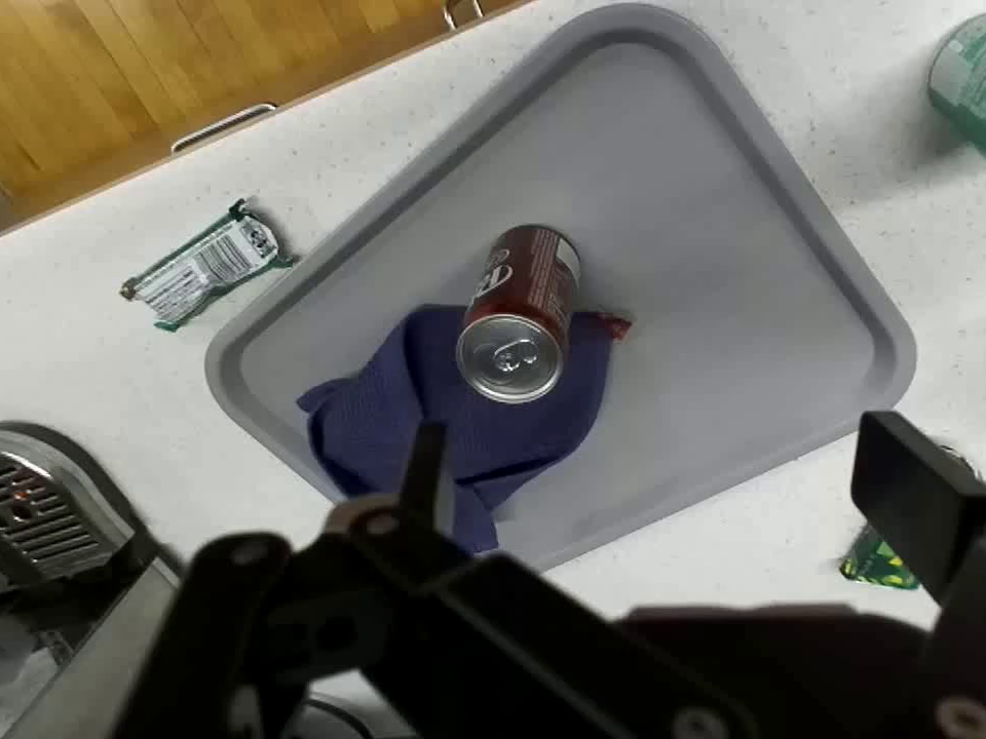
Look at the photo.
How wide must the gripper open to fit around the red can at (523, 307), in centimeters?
I'd estimate 5.2 cm.

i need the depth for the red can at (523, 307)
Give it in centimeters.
Somewhere near 36.6 cm.

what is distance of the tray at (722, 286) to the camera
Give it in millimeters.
It's roughly 450 mm from the lens.

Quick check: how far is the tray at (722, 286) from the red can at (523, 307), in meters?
0.148 m

